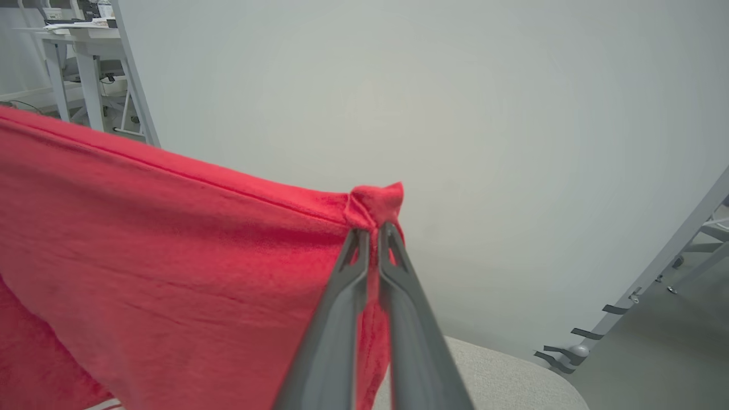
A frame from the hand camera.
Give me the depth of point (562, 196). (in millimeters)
488 mm
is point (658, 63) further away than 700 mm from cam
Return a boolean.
false
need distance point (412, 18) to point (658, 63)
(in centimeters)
35.1 cm
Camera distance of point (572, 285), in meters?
0.568 m
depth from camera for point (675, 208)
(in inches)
17.1 in
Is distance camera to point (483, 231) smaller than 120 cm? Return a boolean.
true
